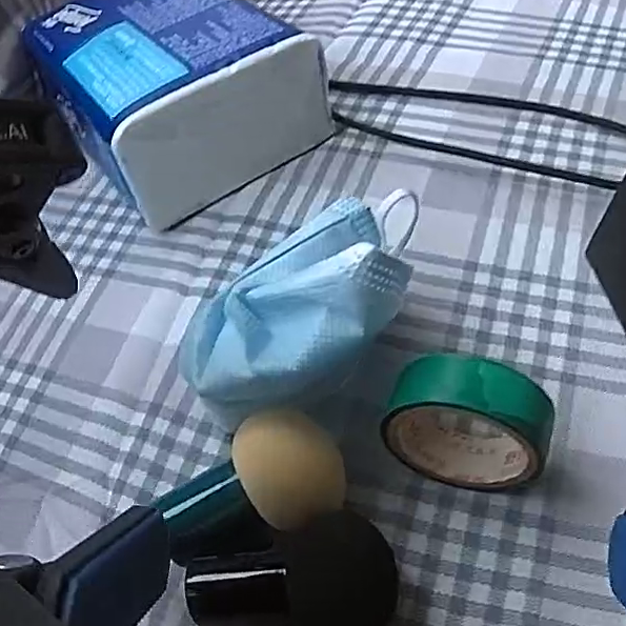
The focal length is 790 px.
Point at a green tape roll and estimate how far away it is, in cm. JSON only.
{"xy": [464, 421], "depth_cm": 22.3}
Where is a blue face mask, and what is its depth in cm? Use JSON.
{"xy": [300, 317], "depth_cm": 21.1}
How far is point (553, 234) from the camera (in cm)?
30.2
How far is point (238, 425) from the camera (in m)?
0.224
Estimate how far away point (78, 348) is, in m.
0.291
